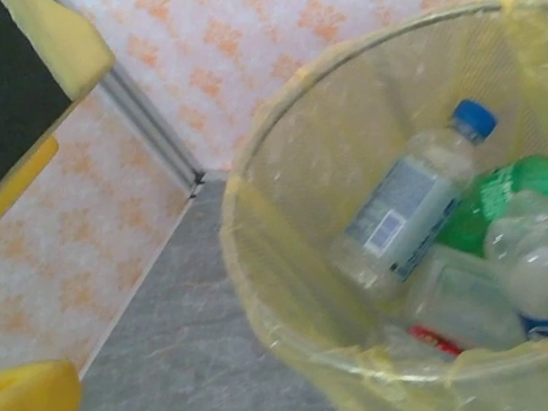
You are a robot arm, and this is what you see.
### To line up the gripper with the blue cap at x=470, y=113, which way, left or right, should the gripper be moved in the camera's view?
Right.

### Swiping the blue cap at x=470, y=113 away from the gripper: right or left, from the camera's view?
Right.

